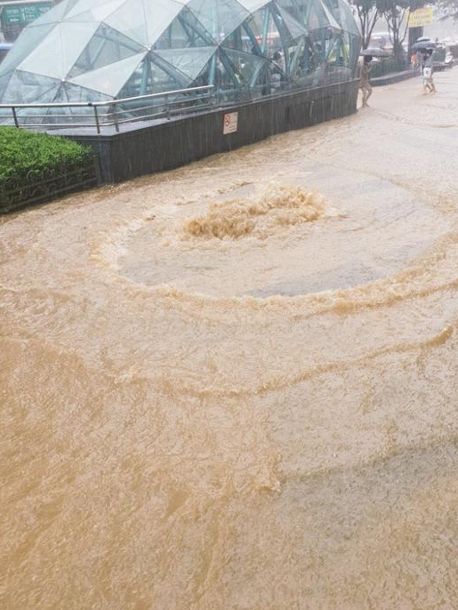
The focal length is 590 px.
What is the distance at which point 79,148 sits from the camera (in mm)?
10560

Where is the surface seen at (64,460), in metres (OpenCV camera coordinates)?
(-0.98, 0.93, 3.50)

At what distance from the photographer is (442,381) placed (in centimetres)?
402

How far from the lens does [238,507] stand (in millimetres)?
3014

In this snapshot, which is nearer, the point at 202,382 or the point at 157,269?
the point at 202,382

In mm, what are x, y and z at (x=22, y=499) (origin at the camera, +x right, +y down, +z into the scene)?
(-1123, 1059, 3203)

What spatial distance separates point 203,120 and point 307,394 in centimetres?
1059

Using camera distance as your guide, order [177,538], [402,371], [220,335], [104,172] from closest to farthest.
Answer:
[177,538]
[402,371]
[220,335]
[104,172]

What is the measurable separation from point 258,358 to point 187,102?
10222 millimetres

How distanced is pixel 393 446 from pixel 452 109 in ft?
57.7

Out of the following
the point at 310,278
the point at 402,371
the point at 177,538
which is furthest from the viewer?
the point at 310,278

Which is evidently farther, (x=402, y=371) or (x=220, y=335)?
(x=220, y=335)

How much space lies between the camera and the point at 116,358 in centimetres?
466

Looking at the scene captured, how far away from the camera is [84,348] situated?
4.88 m

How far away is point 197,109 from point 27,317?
9332 millimetres

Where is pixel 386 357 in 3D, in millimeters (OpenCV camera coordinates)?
(1190, 394, 4393)

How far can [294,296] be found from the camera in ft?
18.3

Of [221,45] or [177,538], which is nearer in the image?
[177,538]

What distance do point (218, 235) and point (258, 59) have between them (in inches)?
390

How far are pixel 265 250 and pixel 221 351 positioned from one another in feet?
8.64

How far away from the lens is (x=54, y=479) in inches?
131

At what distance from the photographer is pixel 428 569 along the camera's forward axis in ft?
8.41

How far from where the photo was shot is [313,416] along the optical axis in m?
3.75
